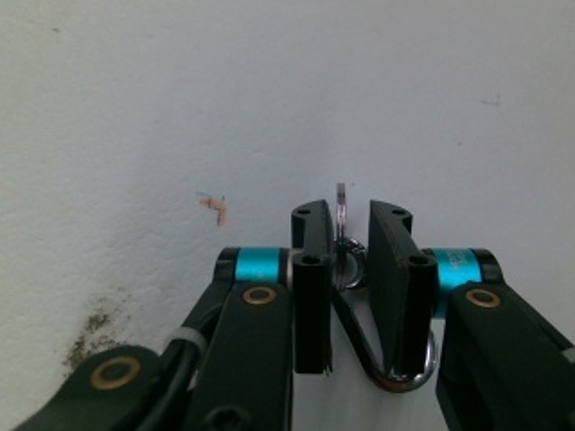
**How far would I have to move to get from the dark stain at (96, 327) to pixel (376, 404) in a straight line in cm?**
8.8 cm

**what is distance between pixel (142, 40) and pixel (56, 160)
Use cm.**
5.4 cm

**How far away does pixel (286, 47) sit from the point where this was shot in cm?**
14.5 cm

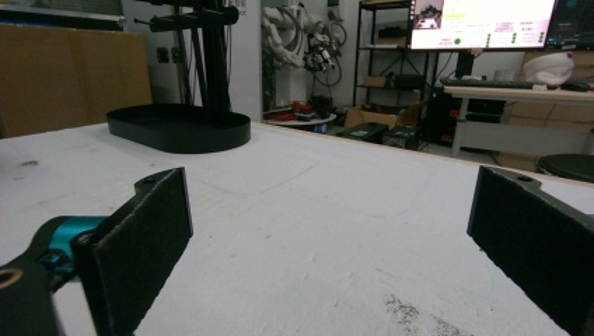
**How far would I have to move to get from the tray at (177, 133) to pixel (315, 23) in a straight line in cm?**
231.2 cm

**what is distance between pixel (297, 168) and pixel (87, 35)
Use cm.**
130.9 cm

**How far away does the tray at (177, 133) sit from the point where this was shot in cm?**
41.6 cm

